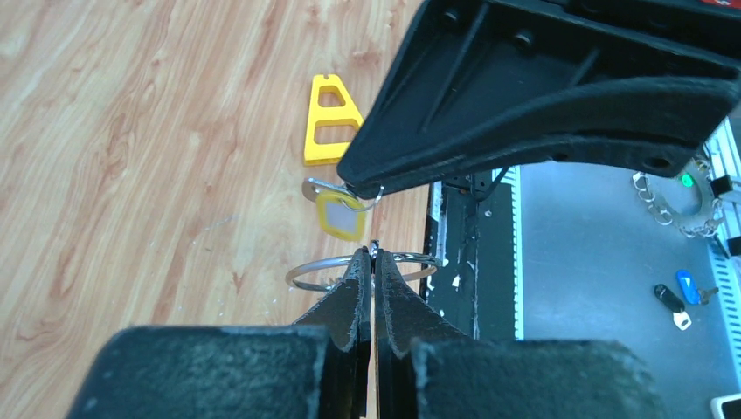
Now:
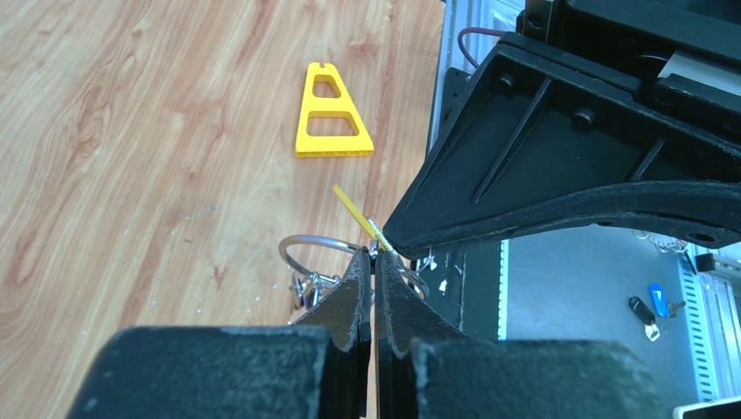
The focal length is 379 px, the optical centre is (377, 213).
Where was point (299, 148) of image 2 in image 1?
[307, 157]
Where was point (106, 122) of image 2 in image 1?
[131, 146]
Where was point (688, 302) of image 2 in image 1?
[721, 288]
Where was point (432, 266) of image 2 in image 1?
[443, 263]
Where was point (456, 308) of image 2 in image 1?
[470, 303]
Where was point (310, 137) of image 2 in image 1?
[318, 145]
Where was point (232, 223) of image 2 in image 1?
[248, 231]
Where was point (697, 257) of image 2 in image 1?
[729, 240]
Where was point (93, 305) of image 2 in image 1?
[126, 313]
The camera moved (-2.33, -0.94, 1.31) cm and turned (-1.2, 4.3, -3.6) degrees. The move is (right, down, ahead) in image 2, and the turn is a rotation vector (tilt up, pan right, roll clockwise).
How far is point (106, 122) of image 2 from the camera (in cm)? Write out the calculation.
Match in image 1: (131, 146)
Lens distortion: small
With the camera's turn undone = (131, 146) rotated by (1.2, -4.3, 3.6) degrees = (93, 117)
Disparity in x = 93 - 106 = -13 px
Pixels from centre = 93 - 377 = -284 px
Depth = (focal length × move right - pixels from centre × move ahead) / disparity = (379 × (-2.33) - (-284) × 1.31) / (-13) = (-883.07 - (-372.04)) / (-13) = -511.03 / (-13) = 39.3 cm
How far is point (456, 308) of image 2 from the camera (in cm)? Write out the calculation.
Match in image 1: (470, 303)
Lens distortion: small
With the camera's turn undone = (470, 303) rotated by (1.2, -4.3, 3.6) degrees = (435, 298)
Disparity in x = 435 - 456 = -21 px
Pixels from centre = 435 - 377 = 58 px
Depth = (focal length × move right - pixels from centre × move ahead) / disparity = (379 × (-2.33) - 58 × 1.31) / (-21) = (-883.07 - 75.98) / (-21) = -959.05 / (-21) = 45.7 cm
